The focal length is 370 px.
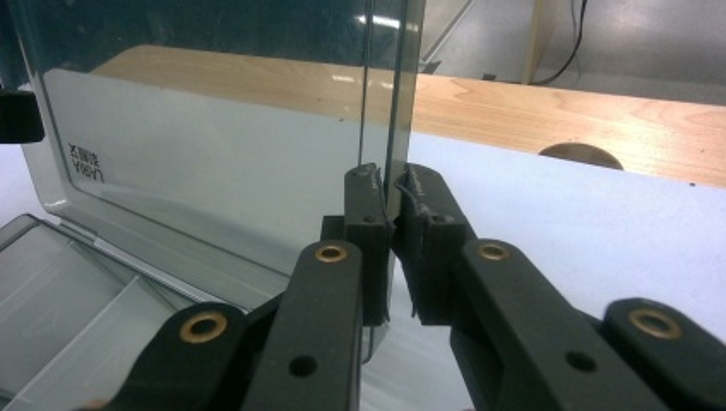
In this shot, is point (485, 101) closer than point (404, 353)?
No

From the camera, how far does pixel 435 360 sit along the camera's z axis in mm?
148

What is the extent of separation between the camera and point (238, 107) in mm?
137

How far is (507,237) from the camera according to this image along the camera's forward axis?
0.180 meters

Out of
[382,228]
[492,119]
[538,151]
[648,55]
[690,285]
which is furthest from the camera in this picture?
[648,55]

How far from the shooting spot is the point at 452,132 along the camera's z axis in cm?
27.1

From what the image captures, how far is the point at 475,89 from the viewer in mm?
300

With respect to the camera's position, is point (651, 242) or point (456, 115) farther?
point (456, 115)

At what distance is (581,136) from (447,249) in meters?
0.216

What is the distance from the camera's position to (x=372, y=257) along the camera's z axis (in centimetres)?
8.0

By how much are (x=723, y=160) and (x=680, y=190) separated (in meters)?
0.064

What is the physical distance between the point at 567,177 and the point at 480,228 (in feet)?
0.192

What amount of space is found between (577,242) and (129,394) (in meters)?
0.180

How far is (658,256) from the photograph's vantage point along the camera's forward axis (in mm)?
160

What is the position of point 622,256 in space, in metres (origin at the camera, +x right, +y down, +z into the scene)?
(0.115, 0.022, 0.163)

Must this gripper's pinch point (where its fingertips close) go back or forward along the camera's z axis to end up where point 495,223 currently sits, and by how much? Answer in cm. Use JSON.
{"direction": "forward", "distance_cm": 7.4}

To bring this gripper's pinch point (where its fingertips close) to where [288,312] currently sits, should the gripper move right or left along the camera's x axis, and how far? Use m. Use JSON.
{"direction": "left", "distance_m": 0.020}

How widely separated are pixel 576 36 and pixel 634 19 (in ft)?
0.969

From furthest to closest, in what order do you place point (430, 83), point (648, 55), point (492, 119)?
point (648, 55), point (430, 83), point (492, 119)

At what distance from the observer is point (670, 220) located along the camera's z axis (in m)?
0.171

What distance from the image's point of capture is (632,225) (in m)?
0.172

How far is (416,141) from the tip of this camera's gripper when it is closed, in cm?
13.7

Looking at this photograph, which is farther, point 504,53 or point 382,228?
point 504,53

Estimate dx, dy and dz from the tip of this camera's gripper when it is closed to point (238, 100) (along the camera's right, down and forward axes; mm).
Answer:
(-54, -45, 23)

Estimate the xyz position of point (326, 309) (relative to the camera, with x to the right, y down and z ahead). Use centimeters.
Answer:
(-0.6, 1.6, 5.9)

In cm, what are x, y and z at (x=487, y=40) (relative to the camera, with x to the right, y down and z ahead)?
(58.9, -77.9, 174.9)

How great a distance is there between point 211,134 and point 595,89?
153.4 cm
